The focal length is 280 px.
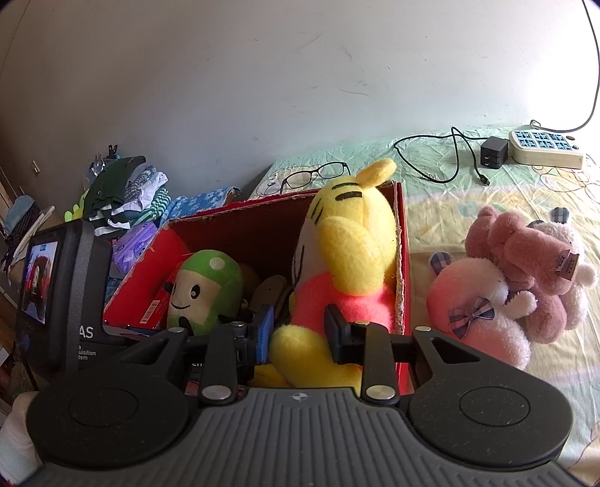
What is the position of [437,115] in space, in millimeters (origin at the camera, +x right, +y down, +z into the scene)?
(309, -291, 535)

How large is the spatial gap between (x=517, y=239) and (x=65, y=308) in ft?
0.981

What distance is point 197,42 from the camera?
527 mm

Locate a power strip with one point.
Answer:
[543,148]

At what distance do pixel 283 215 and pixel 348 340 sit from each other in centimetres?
20.3

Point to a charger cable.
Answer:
(450, 157)

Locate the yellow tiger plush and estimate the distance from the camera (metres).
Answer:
(348, 262), 0.145 metres

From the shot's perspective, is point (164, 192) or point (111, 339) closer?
point (111, 339)

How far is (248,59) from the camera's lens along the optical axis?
1.789ft

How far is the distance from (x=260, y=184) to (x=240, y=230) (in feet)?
1.119

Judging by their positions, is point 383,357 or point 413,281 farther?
point 413,281

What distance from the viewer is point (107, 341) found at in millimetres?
115

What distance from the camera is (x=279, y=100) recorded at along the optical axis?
60.8 cm

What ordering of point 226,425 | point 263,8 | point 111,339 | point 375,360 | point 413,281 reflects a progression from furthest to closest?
point 263,8 > point 413,281 > point 111,339 > point 375,360 > point 226,425

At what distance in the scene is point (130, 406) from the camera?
4.5 cm

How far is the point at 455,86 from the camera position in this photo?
47.5cm

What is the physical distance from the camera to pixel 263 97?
0.611 m

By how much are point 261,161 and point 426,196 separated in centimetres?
48.0

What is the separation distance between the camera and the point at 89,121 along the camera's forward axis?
2.459 ft

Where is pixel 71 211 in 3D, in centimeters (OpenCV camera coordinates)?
(-129.2, -17.8, 117.7)

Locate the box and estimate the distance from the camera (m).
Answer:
(401, 262), 0.165 m
